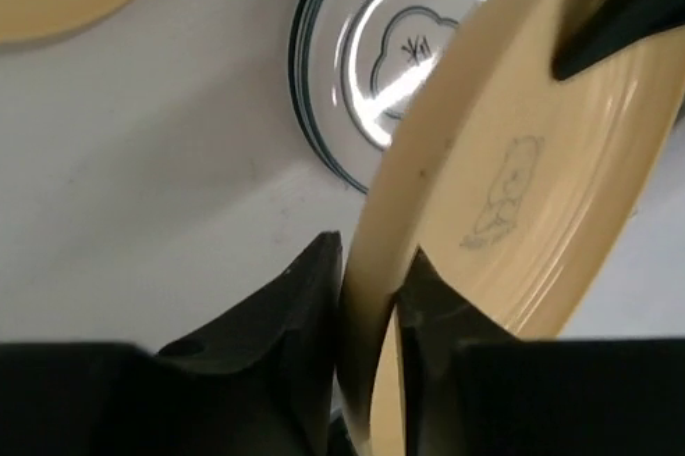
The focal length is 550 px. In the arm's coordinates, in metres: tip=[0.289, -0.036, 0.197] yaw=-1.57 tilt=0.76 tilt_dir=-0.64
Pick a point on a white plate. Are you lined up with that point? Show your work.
White plate: pixel (386, 2)
Going straight down, the gripper lands at: (209, 129)
Error right in the image ≈ 0.106 m
Error up in the image ≈ 0.068 m
Image right, in the arm's axes = (cos(yaw), sin(yaw)) = (cos(-1.57), sin(-1.57)) = (0.001, -1.000)
Image up, in the arm's axes = (-sin(yaw), cos(yaw)) = (1.000, 0.001)
Move = error right × image right + error up × image up = 0.106 × (0.001, -1.000) + 0.068 × (1.000, 0.001) = (0.068, -0.106) m
Goal = tip + move = (0.289, -0.036) + (0.068, -0.106) = (0.357, -0.142) m
Length of the move = √(0.068² + (-0.106)²) = 0.126 m
Lined up (within 0.02 m)? 0.126 ≥ 0.02, so no
